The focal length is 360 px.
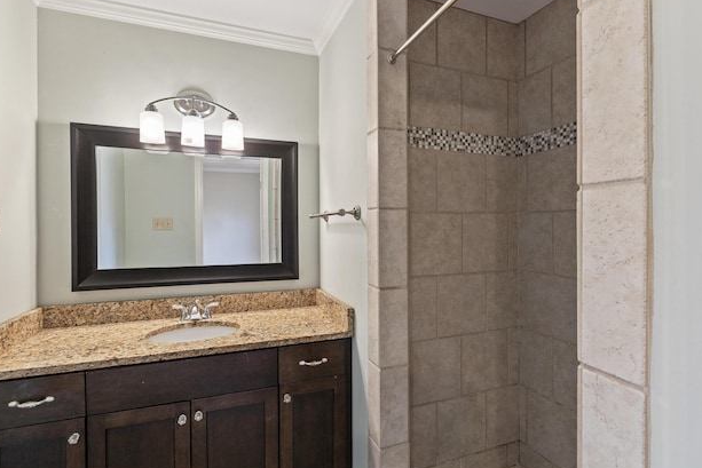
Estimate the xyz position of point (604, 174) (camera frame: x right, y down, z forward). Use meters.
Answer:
(0.42, -0.10, 0.60)

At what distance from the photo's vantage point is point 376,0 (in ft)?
4.82

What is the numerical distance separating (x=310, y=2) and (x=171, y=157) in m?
1.12

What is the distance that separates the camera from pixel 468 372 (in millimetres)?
2038

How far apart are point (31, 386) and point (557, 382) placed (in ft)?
7.69

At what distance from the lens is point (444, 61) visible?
1.97m

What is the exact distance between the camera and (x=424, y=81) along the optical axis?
1936 mm

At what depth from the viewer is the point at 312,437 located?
5.58 feet

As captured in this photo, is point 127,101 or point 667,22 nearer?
point 667,22

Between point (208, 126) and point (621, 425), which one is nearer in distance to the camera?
point (621, 425)

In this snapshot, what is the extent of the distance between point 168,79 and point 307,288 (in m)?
1.44

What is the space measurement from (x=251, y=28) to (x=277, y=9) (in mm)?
246

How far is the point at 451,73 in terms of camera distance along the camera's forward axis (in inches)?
78.2

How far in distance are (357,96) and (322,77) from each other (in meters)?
0.68

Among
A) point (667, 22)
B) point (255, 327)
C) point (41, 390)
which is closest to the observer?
point (667, 22)

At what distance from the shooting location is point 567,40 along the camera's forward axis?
185 centimetres

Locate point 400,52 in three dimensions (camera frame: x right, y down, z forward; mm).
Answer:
(196, -724, 1441)

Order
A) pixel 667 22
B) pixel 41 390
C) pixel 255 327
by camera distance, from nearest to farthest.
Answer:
pixel 667 22 < pixel 41 390 < pixel 255 327

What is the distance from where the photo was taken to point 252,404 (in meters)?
1.61

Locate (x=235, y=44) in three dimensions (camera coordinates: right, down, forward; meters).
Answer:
(-0.68, -1.12, 2.14)

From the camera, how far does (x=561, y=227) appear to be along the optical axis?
1.89 metres

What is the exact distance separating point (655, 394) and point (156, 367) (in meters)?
1.59

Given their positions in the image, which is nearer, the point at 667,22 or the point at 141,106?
the point at 667,22
